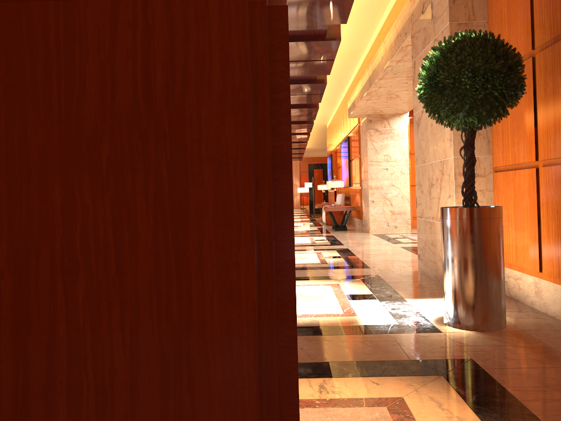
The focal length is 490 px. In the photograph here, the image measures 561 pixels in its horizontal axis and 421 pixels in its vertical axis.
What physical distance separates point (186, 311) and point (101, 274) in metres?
0.11

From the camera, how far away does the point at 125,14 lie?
56cm

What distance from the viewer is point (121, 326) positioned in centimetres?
57

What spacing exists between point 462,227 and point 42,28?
298cm

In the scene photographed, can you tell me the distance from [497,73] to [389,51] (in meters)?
4.11

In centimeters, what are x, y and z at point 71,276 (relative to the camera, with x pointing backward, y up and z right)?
(-57, -8, -24)

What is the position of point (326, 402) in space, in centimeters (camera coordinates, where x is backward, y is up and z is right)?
(-214, -82, 20)

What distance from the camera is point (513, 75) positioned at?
3000 millimetres

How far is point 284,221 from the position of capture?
603mm

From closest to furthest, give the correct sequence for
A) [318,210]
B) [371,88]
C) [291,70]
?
[371,88] → [291,70] → [318,210]

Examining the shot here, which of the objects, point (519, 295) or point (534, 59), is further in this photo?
point (519, 295)

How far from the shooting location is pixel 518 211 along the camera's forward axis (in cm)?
382

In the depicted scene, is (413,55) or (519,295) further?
(413,55)

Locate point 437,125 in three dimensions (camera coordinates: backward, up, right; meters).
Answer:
(-4.75, 0.83, 1.53)

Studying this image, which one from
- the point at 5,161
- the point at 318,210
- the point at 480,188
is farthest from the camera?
the point at 318,210

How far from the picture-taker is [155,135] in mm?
566

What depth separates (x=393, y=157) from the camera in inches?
442

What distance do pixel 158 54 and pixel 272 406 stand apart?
436mm

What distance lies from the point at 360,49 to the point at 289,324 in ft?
36.7

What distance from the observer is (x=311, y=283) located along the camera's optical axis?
501 cm

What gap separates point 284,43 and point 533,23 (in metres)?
3.64

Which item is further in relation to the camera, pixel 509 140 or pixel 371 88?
pixel 371 88

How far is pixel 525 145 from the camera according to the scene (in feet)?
12.0
